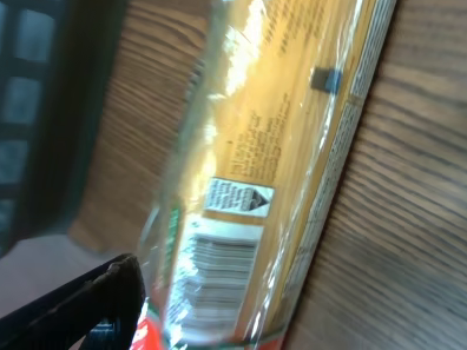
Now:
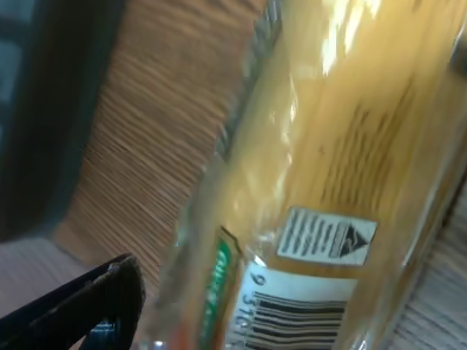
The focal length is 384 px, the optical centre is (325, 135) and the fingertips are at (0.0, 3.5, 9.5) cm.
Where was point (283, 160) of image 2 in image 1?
[205, 149]
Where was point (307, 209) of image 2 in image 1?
[223, 179]
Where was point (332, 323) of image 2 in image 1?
[247, 253]
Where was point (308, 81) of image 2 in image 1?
[217, 101]
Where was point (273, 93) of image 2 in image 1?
[199, 109]
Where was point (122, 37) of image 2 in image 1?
[116, 68]
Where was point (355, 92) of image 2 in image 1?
[248, 106]
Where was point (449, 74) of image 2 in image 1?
[314, 91]
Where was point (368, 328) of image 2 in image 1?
[275, 259]
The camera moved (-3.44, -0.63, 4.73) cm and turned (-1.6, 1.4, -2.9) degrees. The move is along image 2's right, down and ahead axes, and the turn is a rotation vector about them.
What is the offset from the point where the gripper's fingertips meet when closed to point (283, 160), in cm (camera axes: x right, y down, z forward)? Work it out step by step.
Same point in image 1: (205, 149)
Lens distortion: small
Without the rotation = (205, 149) rotated by (1.6, -1.4, 2.9) degrees = (194, 132)
Shift in x = 194 - 283 = -89 px
Pixels from centre = 194 - 325 = -131 px
Depth = (focal length * move right - pixels from centre * move ahead) / shift = (384 * (-3.44) - (-131) * 4.73) / (-89) = (-1320.96 - (-619.63)) / (-89) = -701.33 / (-89) = 7.9 cm
Right of the camera = (x - centre x) * depth / focal length = (283 - 325) * 7.9 / 384 = -0.9 cm
Down from the camera = (y - centre y) * depth / focal length = (160 - 135) * 7.9 / 384 = 0.5 cm
Offset = (right, down, depth) - fingertips = (-0.9, 0.5, 7.9) - (0.0, 3.5, 9.5) = (-0.9, -3.0, -1.6) cm
Between the fingers? no
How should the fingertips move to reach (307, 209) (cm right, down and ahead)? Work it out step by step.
Same point in image 1: (223, 179)
Lens distortion: small
Without the rotation = (223, 179) rotated by (1.6, -1.4, 2.9) degrees = (211, 163)
Shift in x = 211 - 307 = -96 px
Pixels from centre = 211 - 325 = -114 px
Depth = (focal length * move right - pixels from centre * move ahead) / shift = (384 * (-3.44) - (-114) * 4.73) / (-96) = (-1320.96 - (-539.22)) / (-96) = -781.74 / (-96) = 8.1 cm
Right of the camera = (x - centre x) * depth / focal length = (307 - 325) * 8.1 / 384 = -0.4 cm
Down from the camera = (y - centre y) * depth / focal length = (209 - 135) * 8.1 / 384 = 1.6 cm
Offset = (right, down, depth) - fingertips = (-0.4, 1.6, 8.1) - (0.0, 3.5, 9.5) = (-0.4, -1.9, -1.4) cm
Between the fingers? no
